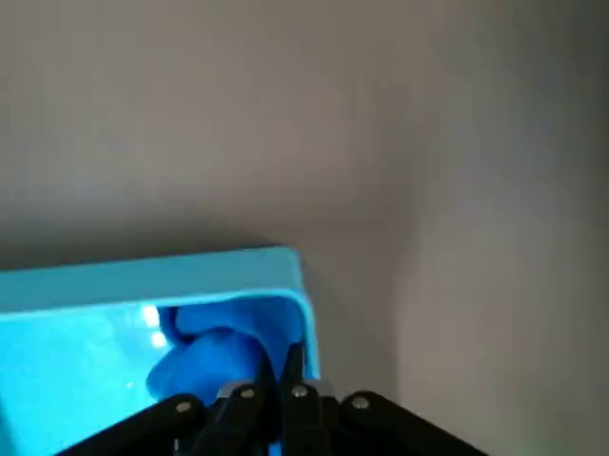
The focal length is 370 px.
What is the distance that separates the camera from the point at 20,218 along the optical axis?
0.895 ft

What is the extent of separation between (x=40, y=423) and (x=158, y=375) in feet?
0.63

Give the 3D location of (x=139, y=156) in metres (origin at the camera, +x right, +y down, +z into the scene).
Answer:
(-0.119, -0.052, 0.262)

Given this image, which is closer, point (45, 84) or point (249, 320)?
point (249, 320)

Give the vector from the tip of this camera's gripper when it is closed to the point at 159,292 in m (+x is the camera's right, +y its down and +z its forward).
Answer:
(-0.066, -0.023, 0.032)

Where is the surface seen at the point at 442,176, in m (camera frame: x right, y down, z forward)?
(0.099, -0.039, 0.266)

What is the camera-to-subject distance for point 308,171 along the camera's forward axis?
26.5 centimetres

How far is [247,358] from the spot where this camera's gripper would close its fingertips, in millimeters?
35

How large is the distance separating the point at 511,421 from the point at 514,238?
16.8cm

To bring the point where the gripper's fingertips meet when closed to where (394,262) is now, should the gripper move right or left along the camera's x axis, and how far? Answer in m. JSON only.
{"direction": "right", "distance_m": 0.077}

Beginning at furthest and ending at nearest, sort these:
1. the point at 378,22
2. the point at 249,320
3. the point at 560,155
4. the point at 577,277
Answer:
the point at 577,277
the point at 560,155
the point at 378,22
the point at 249,320

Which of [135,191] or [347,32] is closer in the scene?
[347,32]

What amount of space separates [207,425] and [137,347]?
0.24 meters

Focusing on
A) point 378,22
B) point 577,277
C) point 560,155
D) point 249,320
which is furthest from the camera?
point 577,277

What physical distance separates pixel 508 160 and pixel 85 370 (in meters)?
0.37

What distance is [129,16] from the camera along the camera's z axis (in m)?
0.24

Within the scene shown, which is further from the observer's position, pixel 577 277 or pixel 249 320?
pixel 577 277

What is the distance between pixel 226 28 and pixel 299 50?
49 mm

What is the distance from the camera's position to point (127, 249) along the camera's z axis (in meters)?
0.28

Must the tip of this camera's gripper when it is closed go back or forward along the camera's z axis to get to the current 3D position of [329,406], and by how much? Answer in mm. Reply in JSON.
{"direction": "back", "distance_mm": 47}

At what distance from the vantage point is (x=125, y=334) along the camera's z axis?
295 millimetres

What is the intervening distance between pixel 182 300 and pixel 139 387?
0.18 meters

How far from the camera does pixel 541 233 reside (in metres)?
0.28

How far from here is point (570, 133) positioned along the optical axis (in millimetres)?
259

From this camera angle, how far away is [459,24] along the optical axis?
0.790ft

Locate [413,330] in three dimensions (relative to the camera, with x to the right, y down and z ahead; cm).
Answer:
(8.7, 8.2, 29.8)

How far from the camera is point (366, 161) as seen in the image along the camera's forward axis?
0.26m
